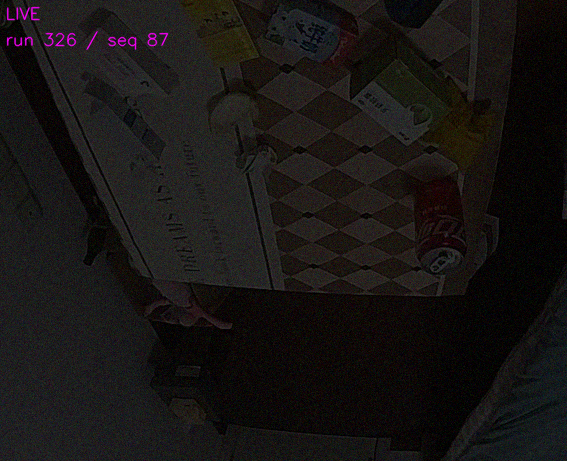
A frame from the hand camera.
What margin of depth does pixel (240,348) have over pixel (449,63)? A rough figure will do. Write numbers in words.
One thousand five hundred sixty-two millimetres
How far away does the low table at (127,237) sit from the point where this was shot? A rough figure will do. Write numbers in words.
Eight hundred sixty-four millimetres
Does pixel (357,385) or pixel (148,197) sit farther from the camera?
Pixel (357,385)
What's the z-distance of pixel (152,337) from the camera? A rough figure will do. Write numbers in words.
One thousand nine hundred millimetres
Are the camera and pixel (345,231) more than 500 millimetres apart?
Yes
